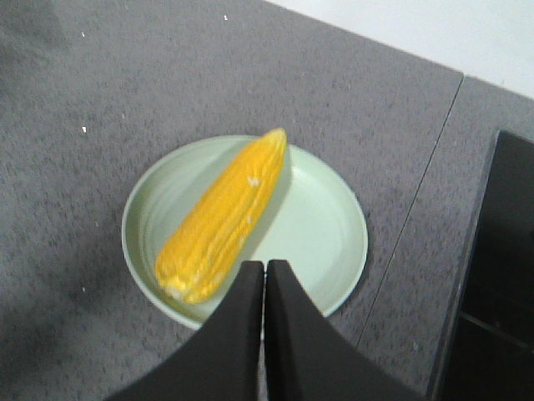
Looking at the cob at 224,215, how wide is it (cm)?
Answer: I'd estimate 4.7 cm.
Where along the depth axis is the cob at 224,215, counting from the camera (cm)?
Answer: Close to 30.9 cm.
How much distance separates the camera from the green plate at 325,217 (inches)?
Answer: The green plate at 325,217 sits about 14.4 in away.
